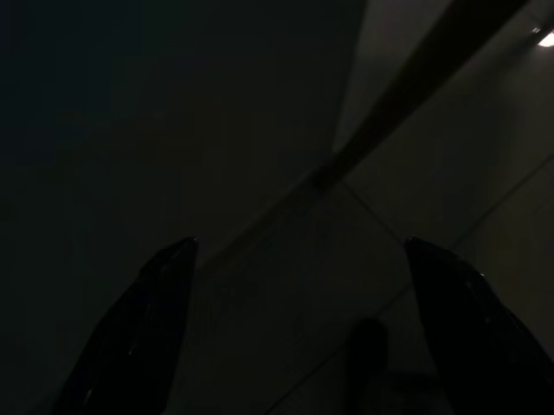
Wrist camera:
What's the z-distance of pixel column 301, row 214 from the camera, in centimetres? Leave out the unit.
65.5
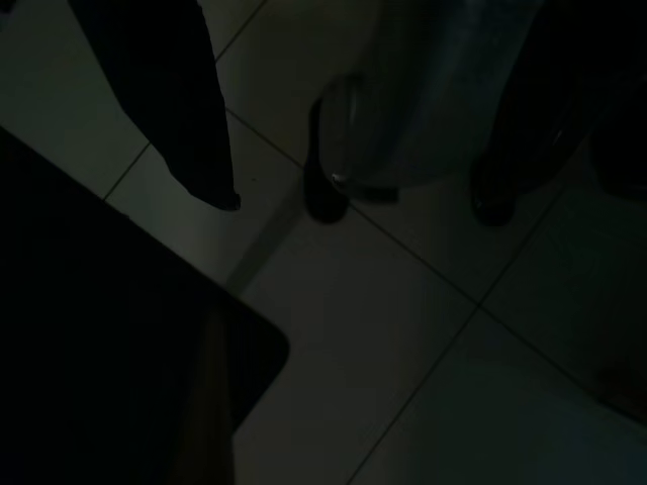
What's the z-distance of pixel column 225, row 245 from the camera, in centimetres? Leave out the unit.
62.5
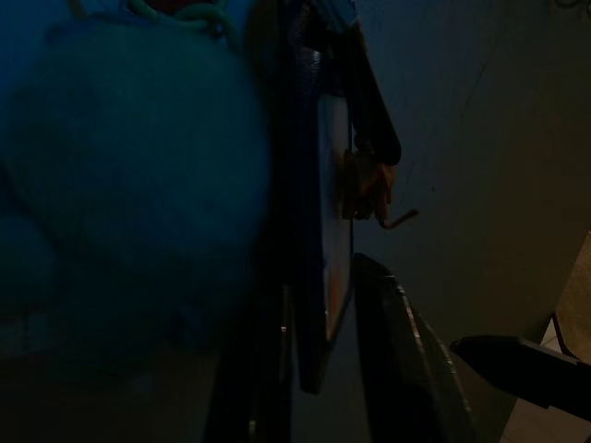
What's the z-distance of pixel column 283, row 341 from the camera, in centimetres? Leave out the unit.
7.8
